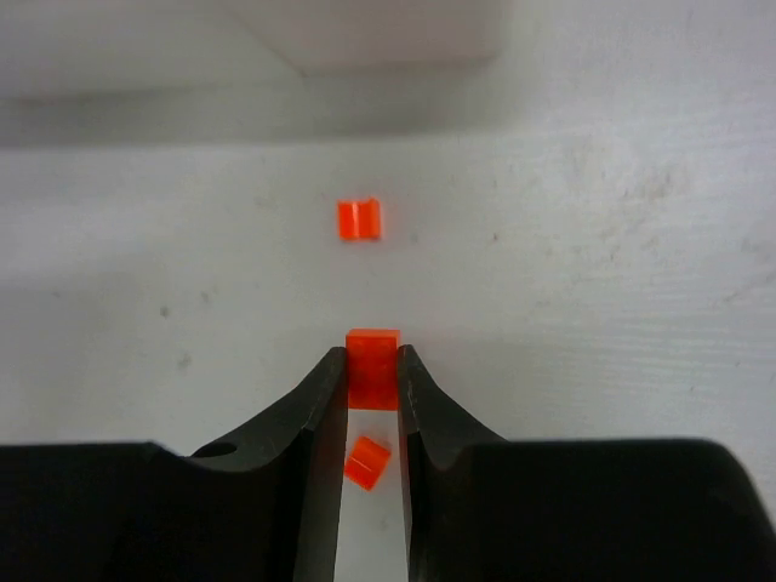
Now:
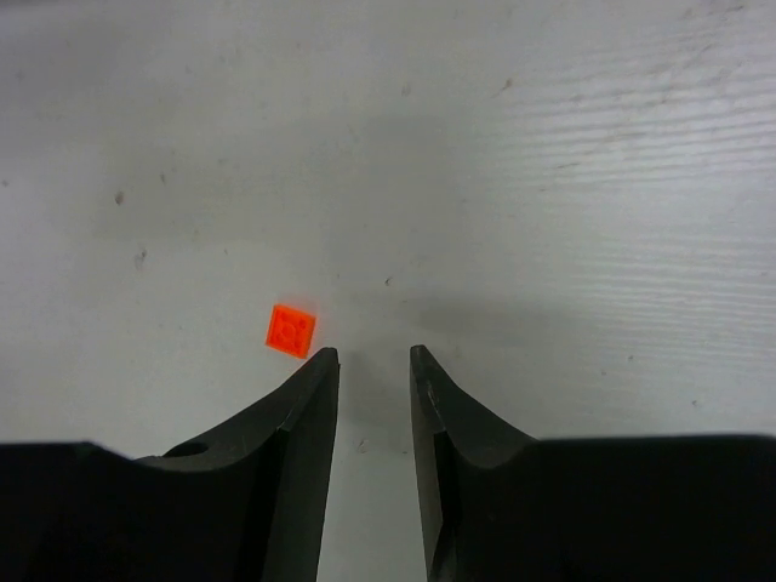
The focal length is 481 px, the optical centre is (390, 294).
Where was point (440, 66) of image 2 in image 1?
[440, 221]
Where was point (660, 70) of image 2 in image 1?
[607, 235]
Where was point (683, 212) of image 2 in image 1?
[629, 340]
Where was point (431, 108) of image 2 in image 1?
[433, 253]
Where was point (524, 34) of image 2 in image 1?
[505, 202]
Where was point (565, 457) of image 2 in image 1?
on the gripper
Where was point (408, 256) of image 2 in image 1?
hidden
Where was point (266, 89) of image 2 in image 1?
[296, 230]
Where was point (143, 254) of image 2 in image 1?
[186, 360]
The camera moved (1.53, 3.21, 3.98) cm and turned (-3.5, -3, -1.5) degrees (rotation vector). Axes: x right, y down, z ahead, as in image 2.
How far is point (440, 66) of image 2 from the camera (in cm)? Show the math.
Same point in image 1: (440, 221)
Lens distortion: small
With the camera's turn undone = (440, 221) rotated by (3.5, 3, 1.5) degrees = (469, 192)
Parallax in y = 192 - 66 = 126 px
Pixels from centre = 192 - 294 = -102 px
Depth = (focal length * move down - pixels from centre * move ahead) / parallax = (481 * 3.21 - (-102) * 3.98) / 126 = (1544.01 - (-405.96)) / 126 = 1949.97 / 126 = 15.5 cm
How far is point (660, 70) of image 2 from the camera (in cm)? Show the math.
Same point in image 1: (607, 235)
Lens distortion: small
With the camera's turn undone = (607, 235) rotated by (3.5, 3, 1.5) degrees = (642, 209)
Parallax in y = 209 - 70 = 139 px
Pixels from centre = 209 - 294 = -85 px
Depth = (focal length * move down - pixels from centre * move ahead) / parallax = (481 * 3.21 - (-85) * 3.98) / 139 = (1544.01 - (-338.3)) / 139 = 1882.31 / 139 = 13.5 cm
